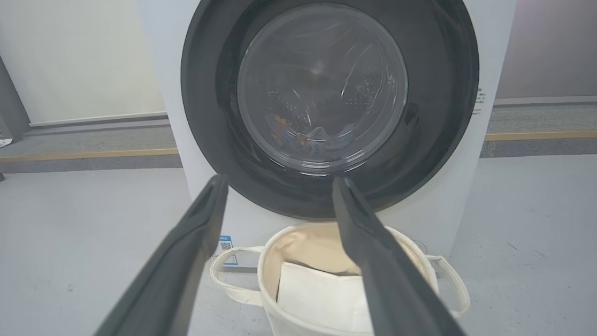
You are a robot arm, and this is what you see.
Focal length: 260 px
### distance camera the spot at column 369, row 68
Approx. 43.9 centimeters

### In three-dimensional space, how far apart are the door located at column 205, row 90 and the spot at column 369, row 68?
Approx. 29.1 centimeters

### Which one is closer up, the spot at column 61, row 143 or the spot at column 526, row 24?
The spot at column 526, row 24

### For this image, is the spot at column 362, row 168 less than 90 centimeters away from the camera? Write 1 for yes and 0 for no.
1

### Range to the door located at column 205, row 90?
Approx. 45.4 centimeters

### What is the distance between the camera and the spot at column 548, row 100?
Approx. 135.5 centimeters

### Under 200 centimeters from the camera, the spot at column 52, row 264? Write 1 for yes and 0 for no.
1

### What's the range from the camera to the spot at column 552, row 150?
Approx. 115.3 centimeters

